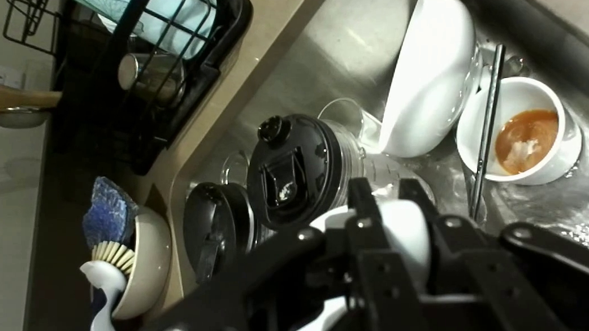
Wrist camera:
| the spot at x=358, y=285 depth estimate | 0.095 meters |
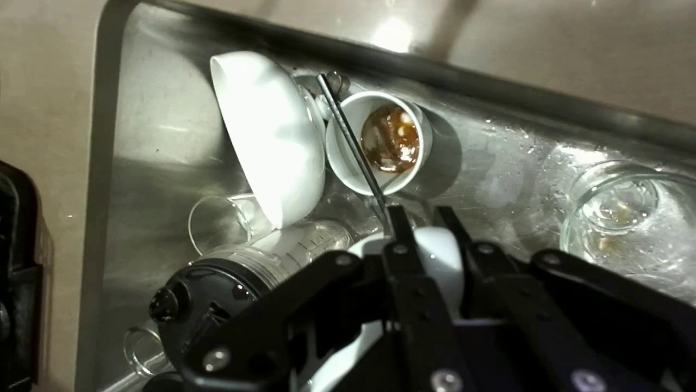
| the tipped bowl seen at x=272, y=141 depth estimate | 0.302 meters |
